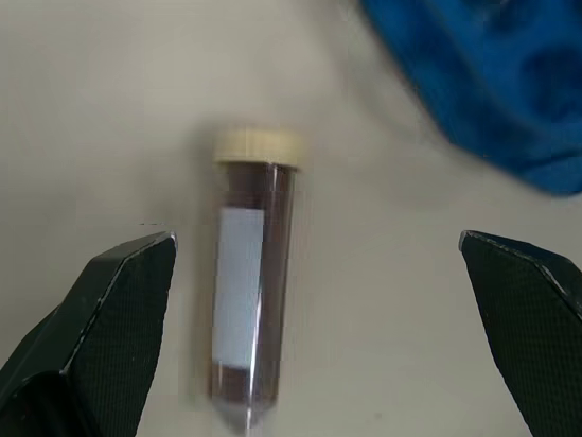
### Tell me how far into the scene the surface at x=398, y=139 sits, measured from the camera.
Depth: 18.5 cm.

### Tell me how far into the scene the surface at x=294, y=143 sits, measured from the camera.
Depth: 15.3 cm.

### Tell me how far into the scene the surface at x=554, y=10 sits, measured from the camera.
Depth: 15.2 cm.

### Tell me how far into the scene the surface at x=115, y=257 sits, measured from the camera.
Depth: 7.7 cm.

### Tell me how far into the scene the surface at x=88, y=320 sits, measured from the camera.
Depth: 6.3 cm.

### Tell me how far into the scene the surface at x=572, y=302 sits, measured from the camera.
Depth: 6.7 cm.

